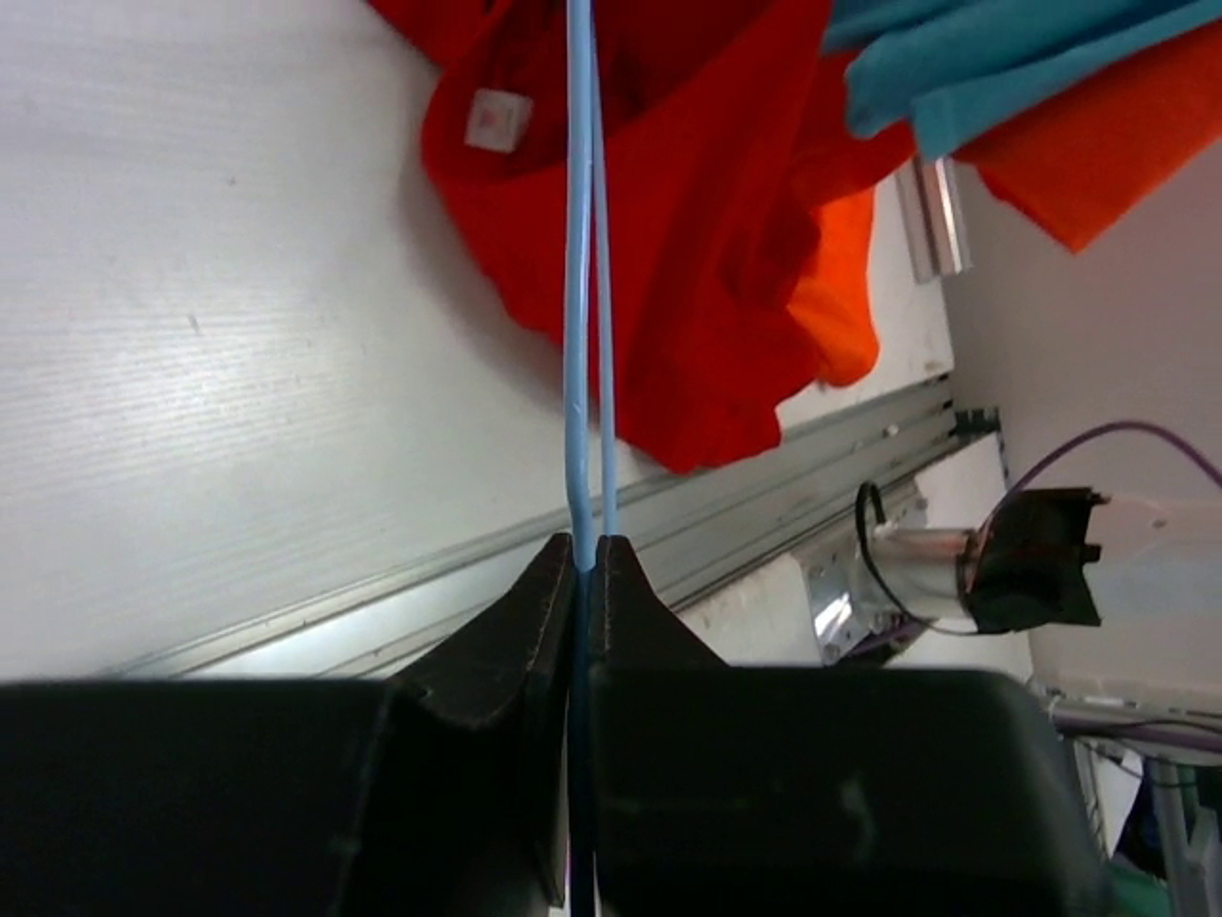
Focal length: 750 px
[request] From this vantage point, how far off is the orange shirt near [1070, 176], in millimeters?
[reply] 358 mm.
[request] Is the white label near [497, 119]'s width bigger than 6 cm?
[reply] No.
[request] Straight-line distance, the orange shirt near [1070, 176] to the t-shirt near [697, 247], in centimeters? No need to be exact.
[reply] 19 cm.
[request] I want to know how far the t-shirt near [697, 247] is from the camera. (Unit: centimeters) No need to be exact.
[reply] 35 cm.
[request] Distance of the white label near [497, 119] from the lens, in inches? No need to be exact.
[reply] 14 in.
